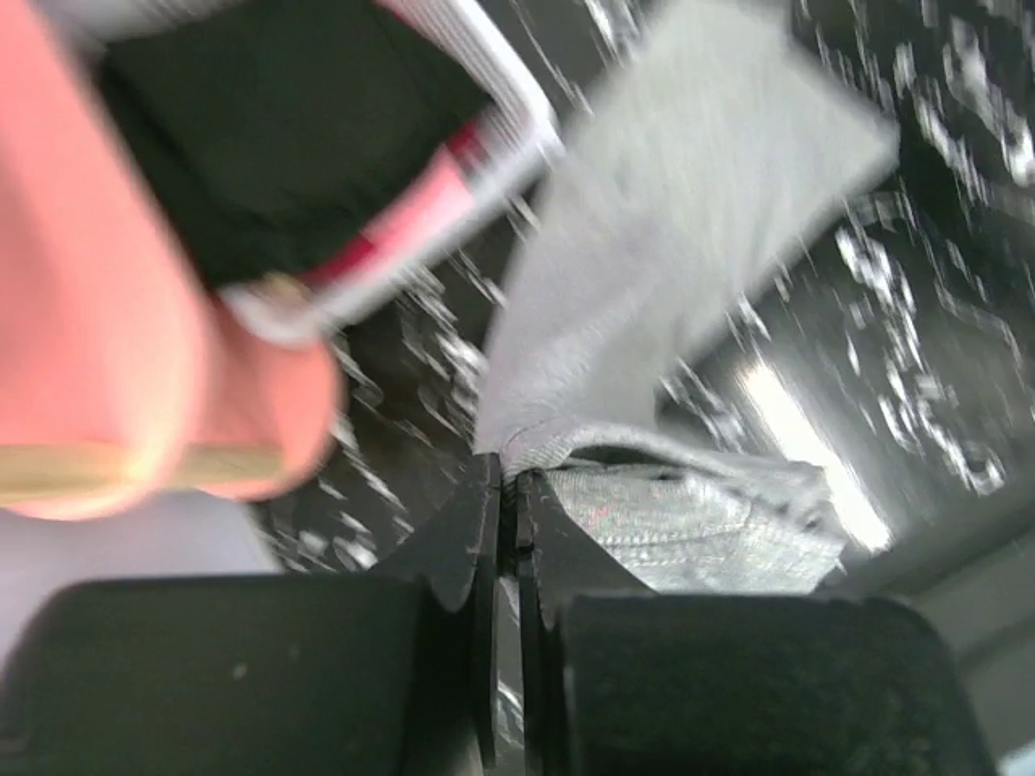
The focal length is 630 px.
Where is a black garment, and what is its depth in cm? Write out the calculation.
Location: (278, 120)
Edge pixels: (154, 189), (424, 39)
Size in pixels = √((424 - 154)² + (189 - 39)²) = 309 px
True size ≈ 22.9 cm
Distance = focal length × true size / size in pixels = 630 × 22.9 / 309 = 46.7 cm
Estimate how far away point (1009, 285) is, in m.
0.46
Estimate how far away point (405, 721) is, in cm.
3.6
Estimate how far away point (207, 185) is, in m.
0.44
